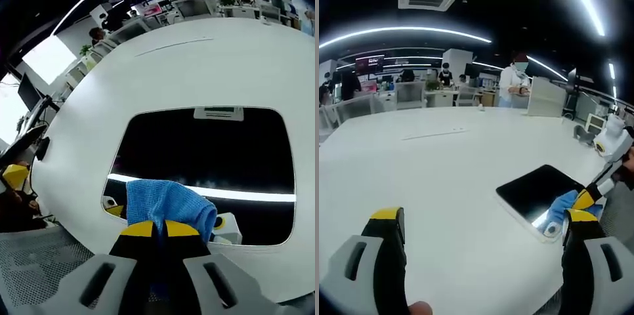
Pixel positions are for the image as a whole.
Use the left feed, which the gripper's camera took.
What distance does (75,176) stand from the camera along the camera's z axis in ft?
0.770

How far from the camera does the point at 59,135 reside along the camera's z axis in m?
0.396

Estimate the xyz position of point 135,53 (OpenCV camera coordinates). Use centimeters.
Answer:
(-9.0, -44.6, 46.4)

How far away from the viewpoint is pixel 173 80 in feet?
0.790

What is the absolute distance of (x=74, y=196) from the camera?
21.2 cm

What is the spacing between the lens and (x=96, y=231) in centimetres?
16.0

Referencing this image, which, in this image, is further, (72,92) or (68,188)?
(72,92)

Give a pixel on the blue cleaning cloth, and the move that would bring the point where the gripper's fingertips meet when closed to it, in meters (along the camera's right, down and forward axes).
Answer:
(168, 202), offset (0.004, -0.020, -0.014)

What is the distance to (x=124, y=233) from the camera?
0.086 metres

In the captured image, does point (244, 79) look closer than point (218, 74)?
Yes

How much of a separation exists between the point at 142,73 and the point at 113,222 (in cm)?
34.2

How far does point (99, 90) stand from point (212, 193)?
44.9 cm

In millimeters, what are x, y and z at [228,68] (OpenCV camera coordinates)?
(139, -172, 199)

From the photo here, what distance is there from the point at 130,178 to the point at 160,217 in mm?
79

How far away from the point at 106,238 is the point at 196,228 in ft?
0.387

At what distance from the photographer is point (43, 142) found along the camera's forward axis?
16.22 inches

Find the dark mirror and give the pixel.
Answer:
[210,150]

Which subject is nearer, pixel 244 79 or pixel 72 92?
pixel 244 79

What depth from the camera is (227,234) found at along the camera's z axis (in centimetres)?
10.1
